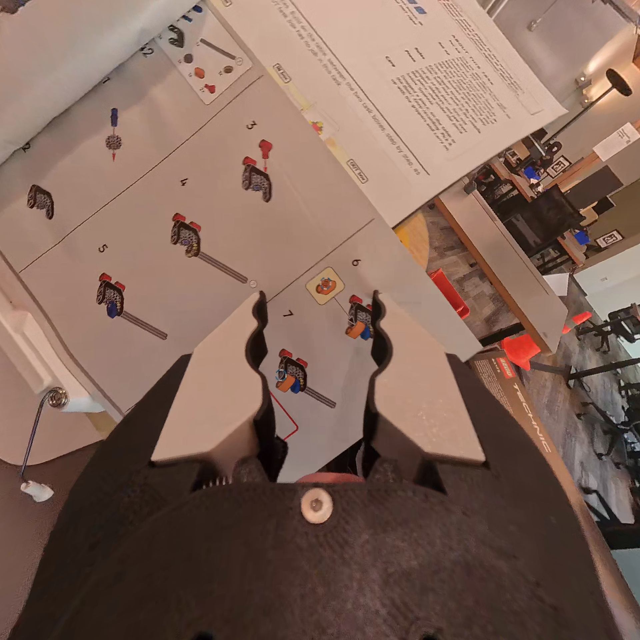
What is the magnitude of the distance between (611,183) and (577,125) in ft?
10.157

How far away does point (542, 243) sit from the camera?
285.8 cm

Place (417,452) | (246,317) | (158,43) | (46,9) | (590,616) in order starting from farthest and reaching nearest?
(158,43)
(46,9)
(246,317)
(417,452)
(590,616)

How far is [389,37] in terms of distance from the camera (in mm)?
177

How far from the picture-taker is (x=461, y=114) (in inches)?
6.90

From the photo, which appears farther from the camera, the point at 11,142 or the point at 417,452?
the point at 11,142

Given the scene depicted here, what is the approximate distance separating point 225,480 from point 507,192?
4.329 meters

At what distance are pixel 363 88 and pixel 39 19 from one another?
165 millimetres

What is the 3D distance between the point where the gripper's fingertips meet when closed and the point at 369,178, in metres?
0.072

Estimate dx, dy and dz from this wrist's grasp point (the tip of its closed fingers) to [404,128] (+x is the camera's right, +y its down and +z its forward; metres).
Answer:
(0.050, -0.101, 0.010)

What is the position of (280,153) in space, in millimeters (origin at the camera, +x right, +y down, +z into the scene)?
(-22, -93, 150)

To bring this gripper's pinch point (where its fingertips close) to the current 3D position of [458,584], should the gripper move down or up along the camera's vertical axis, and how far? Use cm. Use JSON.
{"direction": "down", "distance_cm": 5.5}

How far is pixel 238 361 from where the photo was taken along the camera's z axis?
3.42 inches

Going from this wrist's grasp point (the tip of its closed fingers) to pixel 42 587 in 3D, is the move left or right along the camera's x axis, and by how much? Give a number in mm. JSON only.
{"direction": "left", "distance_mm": 45}

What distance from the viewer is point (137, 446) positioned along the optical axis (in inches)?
2.47

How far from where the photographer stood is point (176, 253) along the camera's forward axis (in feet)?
0.499

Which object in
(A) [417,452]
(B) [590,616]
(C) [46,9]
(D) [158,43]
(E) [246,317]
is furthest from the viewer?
(D) [158,43]

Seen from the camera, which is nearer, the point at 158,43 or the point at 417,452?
the point at 417,452

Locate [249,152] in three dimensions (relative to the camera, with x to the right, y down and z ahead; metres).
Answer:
(-0.040, -0.094, 0.151)

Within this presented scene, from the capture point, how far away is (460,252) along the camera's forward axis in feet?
10.723

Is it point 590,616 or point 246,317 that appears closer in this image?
point 590,616

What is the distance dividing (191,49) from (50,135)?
96 mm

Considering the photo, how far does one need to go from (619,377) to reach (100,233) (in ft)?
22.813

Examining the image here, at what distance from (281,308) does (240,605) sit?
0.123 m

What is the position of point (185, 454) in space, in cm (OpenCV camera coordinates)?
(-3.1, 3.1, 6.1)

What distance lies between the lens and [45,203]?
15.5 centimetres

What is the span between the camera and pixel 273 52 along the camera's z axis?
15.6cm
